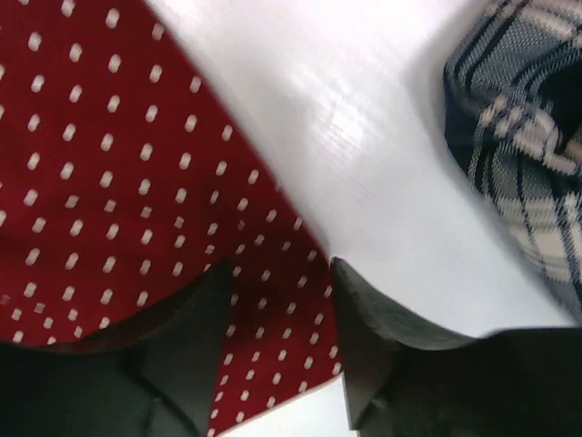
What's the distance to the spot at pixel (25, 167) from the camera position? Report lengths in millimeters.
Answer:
122
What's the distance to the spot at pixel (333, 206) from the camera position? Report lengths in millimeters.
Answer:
149
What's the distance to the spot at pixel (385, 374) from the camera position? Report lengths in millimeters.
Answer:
63
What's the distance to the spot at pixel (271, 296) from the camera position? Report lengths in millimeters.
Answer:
153
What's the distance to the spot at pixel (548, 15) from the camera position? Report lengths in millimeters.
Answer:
106
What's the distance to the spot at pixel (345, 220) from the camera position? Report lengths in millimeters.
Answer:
152
